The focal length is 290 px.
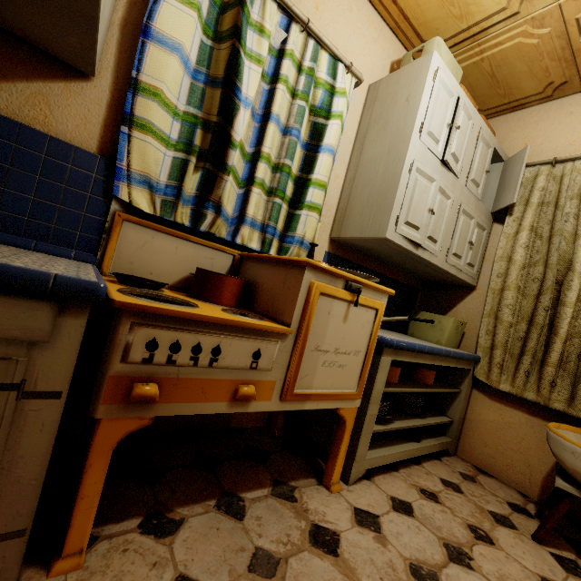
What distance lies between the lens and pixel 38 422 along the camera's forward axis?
715mm

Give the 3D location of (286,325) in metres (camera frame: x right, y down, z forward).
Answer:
(-0.02, 0.14, 1.18)

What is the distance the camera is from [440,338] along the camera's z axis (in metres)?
2.24

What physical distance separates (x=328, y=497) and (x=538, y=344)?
1778mm

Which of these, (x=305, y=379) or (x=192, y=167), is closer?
(x=305, y=379)

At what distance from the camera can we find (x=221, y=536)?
1.05 metres

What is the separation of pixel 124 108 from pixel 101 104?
0.11 m

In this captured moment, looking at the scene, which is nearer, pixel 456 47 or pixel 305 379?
pixel 305 379

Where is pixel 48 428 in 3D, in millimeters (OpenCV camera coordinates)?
(-607, 347, 729)

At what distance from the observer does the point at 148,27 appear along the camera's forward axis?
1.20m

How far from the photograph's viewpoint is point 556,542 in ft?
5.00

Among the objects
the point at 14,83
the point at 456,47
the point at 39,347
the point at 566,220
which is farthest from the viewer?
the point at 456,47

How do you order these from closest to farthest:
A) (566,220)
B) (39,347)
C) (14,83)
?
(39,347) < (14,83) < (566,220)

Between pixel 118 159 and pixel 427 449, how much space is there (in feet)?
8.10

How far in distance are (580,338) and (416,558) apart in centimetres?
168

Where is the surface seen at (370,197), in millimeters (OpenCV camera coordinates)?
(502, -582, 1816)

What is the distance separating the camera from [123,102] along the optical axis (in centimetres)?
125

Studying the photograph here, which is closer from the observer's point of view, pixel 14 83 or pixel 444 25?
pixel 14 83

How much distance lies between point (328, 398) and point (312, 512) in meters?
0.50

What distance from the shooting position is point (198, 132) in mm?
1407

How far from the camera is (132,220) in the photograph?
4.18 feet

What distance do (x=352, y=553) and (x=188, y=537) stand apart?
0.62 metres

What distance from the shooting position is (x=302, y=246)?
1.83 meters
